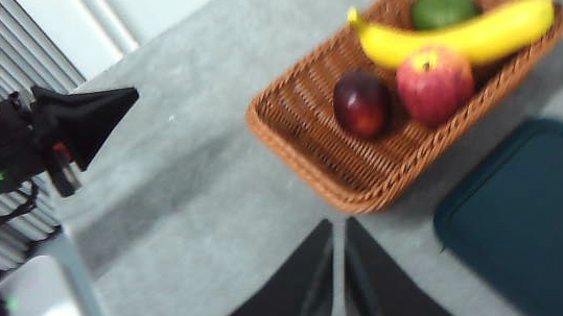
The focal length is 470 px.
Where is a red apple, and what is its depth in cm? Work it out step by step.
Pixel: (435, 83)
Opposite edges: (403, 104), (468, 61)
Size in pixels = sqrt((468 - 403)**2 + (104 - 61)**2) = 78 px
Actual size ~ 7.0 cm
Distance = focal length * actual size / size in pixels = 470 * 7.0 / 78 = 42.2 cm
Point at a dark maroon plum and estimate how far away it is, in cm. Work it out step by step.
Pixel: (361, 104)
Opposite edges: (361, 72), (361, 138)
Size in pixels = 138 - 72 = 66 px
Actual size ~ 6.3 cm
Distance = focal length * actual size / size in pixels = 470 * 6.3 / 66 = 44.9 cm
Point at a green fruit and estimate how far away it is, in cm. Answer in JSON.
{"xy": [443, 8], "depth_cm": 49.3}
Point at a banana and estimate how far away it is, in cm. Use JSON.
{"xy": [464, 40], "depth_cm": 44.8}
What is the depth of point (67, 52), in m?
1.33
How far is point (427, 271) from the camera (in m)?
0.38
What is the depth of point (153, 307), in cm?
42.8
